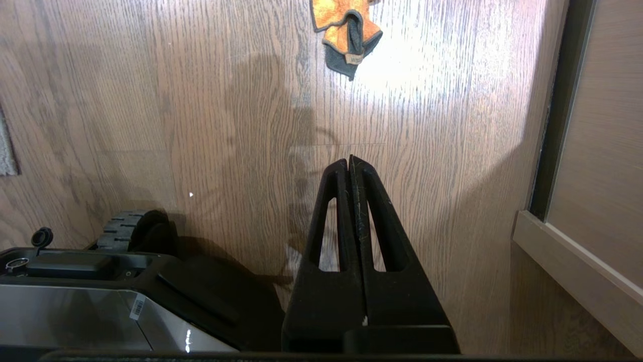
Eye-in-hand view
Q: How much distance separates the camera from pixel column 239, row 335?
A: About 0.395 m.
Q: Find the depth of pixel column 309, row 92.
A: About 0.512 m.
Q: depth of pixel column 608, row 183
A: About 0.389 m.
